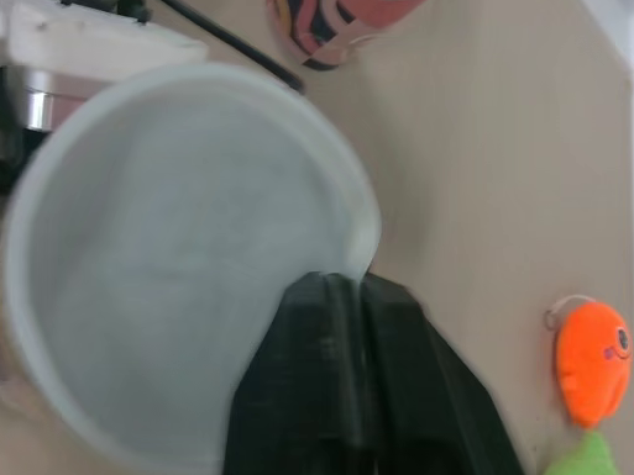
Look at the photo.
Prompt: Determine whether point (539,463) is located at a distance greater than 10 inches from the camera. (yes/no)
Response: yes

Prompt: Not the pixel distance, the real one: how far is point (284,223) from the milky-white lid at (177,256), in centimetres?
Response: 2.4 centimetres

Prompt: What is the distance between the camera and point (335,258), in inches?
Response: 4.2 inches

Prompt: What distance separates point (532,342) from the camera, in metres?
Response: 0.408 metres

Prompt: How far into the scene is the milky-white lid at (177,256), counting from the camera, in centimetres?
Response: 10.3 centimetres

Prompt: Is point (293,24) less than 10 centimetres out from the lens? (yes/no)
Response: no

